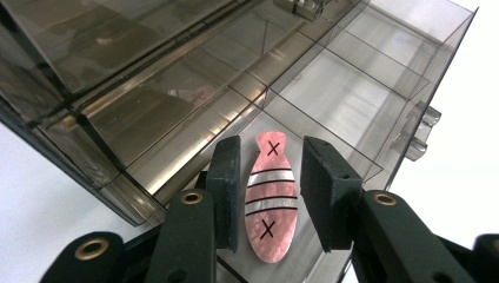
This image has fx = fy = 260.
Question: Looking at the pink fish clip located at <271, 209>, how wide is it?
Answer: 1.9 cm.

Question: Estimate the actual length of the pink fish clip located at <271, 209>.
Answer: 5.0 cm.

Question: how far away is the pink fish clip located at <271, 209> from the camera in this shot
Answer: 9.4 cm.

